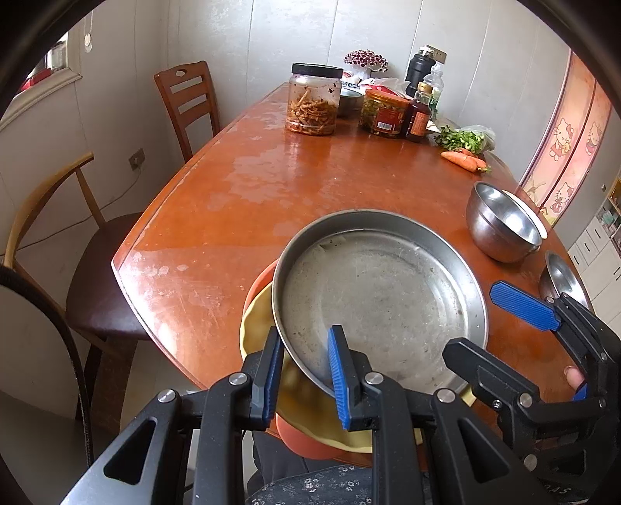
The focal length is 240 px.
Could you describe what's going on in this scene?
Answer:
A glossy reddish-brown table stands in a room with pale walls and wooden chairs, and black gripper jaws with blue pads reach in from the bottom. A shallow round metal pan rests over yellow and orange basins at the near edge, with metal bowls to the right. Jars, bottles, leafy greens and carrots are gathered toward the far end.
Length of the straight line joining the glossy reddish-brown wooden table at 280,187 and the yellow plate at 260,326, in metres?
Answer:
About 0.192 m
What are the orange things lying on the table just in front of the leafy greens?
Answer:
Carrots
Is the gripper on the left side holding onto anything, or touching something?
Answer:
It seems to be at the rim of the stacked basins and pan, but a firm grip isn't clear.
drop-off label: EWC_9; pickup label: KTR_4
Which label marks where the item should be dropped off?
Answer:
EWC_9
